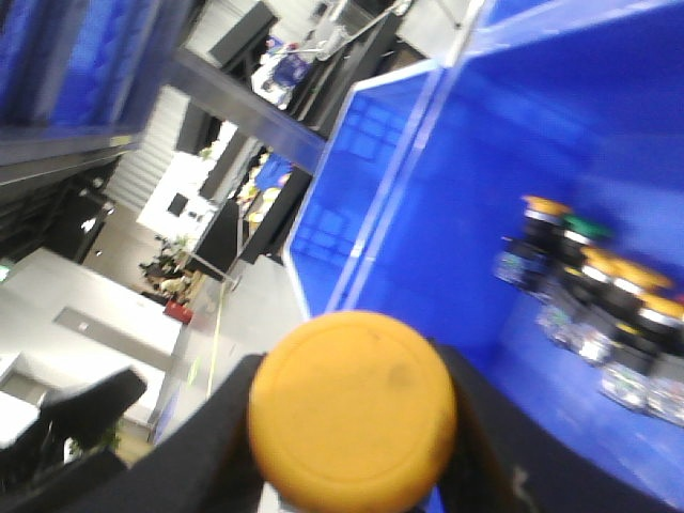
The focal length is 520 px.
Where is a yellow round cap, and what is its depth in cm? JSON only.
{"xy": [353, 416], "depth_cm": 8.9}
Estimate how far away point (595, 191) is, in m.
0.47
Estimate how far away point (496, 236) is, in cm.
49.5
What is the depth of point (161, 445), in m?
0.08
